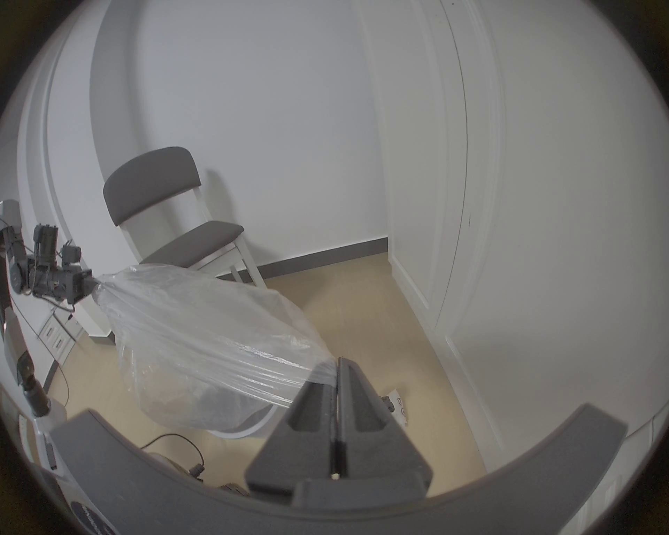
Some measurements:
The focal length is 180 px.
I'd like the distance from the camera to pixel (x=397, y=192). -> The distance from the camera to pixel (x=397, y=192) comes out to 47.0 centimeters.
I'd like the distance from the camera to pixel (x=327, y=128). -> The distance from the camera to pixel (x=327, y=128) comes out to 62.5 centimeters.
I'd like the distance from the camera to pixel (x=210, y=148). -> The distance from the camera to pixel (x=210, y=148) comes out to 59.0 centimeters.
I'd like the distance from the camera to pixel (x=254, y=141). -> The distance from the camera to pixel (x=254, y=141) comes out to 61.5 centimeters.
I'd like the distance from the camera to pixel (x=385, y=134). -> The distance from the camera to pixel (x=385, y=134) comes out to 42.1 centimeters.
I'd like the distance from the camera to pixel (x=229, y=144). -> The distance from the camera to pixel (x=229, y=144) comes out to 60.0 centimeters.
What's the camera depth reading for pixel (x=486, y=192)? -> Pixel (x=486, y=192) lies at roughly 18.8 centimeters from the camera.
